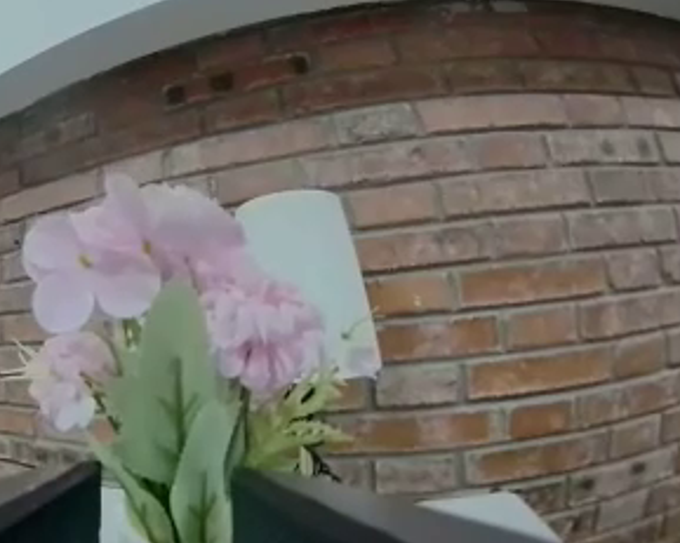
(1) For this image, determine the depth of the surface at 354,384.
a. 226 cm
b. 47 cm
c. 103 cm
Solution: b
(2) The surface at 347,48 from the surface at 243,149, distance?
a. 22 cm
b. 37 cm
Solution: a
(3) distance from camera to the surface at 497,398?
a. 48 cm
b. 23 cm
c. 11 cm
d. 5 cm
Solution: a
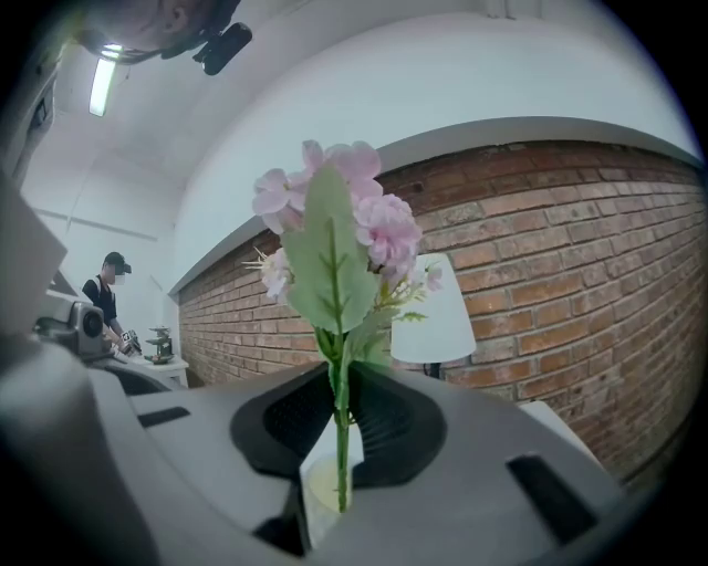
(4) For this image, determine the depth of the flowers @ 331,238.
a. 17 cm
b. 8 cm
Solution: b
(5) The surface at 303,300 from the flowers @ 331,238, distance?
a. 6 cm
b. 4 cm
Solution: b
(6) distance from camera to the surface at 487,358?
a. 30 cm
b. 14 cm
c. 7 cm
d. 3 cm
Solution: a
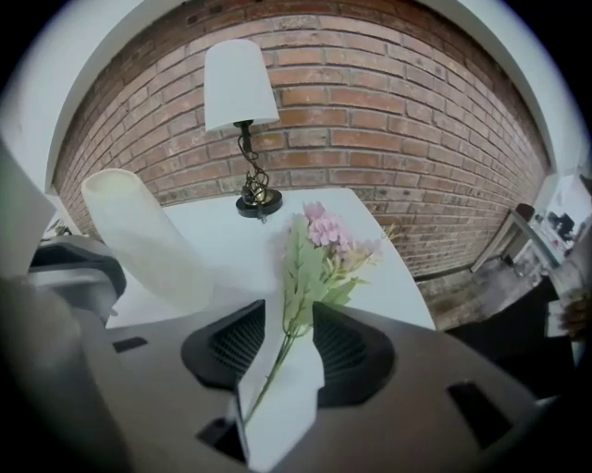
(7) For this image, determine the depth of the surface at 228,196.
a. 69 cm
b. 46 cm
Solution: b
(8) The surface at 229,135 from the surface at 295,154, distance?
a. 14 cm
b. 20 cm
Solution: b
(9) distance from camera to the surface at 183,127?
a. 14 cm
b. 30 cm
Solution: b
